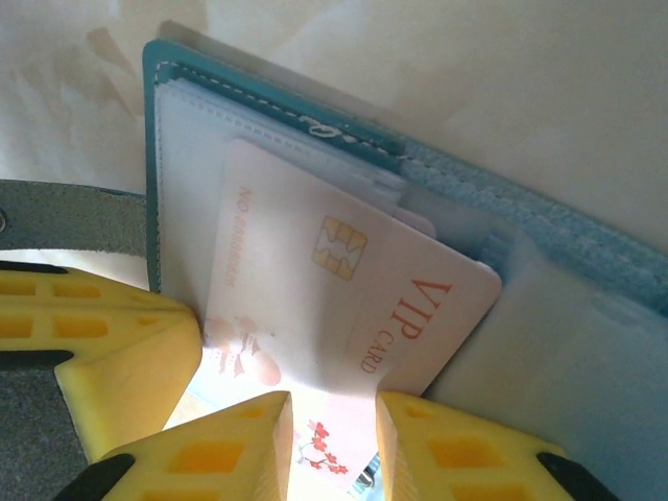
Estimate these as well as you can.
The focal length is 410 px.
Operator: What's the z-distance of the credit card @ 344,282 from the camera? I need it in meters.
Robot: 0.081 m
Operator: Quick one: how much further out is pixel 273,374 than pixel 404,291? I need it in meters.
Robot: 0.027 m
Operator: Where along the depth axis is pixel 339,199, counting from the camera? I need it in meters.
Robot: 0.073 m
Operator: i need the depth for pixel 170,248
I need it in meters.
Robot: 0.104 m
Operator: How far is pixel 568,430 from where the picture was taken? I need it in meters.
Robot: 0.075 m
